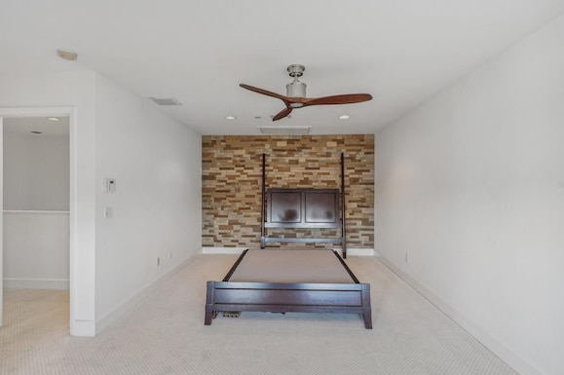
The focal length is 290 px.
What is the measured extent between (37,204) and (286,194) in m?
4.68

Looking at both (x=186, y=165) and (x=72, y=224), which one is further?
(x=186, y=165)

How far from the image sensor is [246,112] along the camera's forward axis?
401 centimetres

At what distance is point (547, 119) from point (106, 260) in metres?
3.74

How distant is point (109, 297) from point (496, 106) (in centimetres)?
390

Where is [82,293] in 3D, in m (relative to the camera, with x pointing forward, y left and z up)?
(2.65, 1.83, -0.97)

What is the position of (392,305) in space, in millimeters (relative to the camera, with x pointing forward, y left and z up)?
(3342, -1264, -1354)

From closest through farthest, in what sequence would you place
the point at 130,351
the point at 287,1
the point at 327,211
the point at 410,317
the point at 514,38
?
the point at 287,1
the point at 514,38
the point at 130,351
the point at 410,317
the point at 327,211

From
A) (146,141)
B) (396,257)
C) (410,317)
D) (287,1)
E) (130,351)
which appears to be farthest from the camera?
(396,257)

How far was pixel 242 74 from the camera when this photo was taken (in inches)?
105

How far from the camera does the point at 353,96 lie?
2441mm

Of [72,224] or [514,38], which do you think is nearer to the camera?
[514,38]

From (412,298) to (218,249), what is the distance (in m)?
3.69

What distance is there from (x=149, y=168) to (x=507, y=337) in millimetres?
3983

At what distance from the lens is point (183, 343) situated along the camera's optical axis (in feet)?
8.31

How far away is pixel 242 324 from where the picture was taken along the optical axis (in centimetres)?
288

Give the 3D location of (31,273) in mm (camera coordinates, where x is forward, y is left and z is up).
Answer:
(3801, 3301, -1129)

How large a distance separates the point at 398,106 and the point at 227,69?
7.80 feet

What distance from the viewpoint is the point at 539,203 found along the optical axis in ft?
6.41

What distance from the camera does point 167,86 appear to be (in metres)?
3.03

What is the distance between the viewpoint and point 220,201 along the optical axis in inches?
231

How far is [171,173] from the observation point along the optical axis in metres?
4.43

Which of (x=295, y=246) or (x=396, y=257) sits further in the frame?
(x=295, y=246)
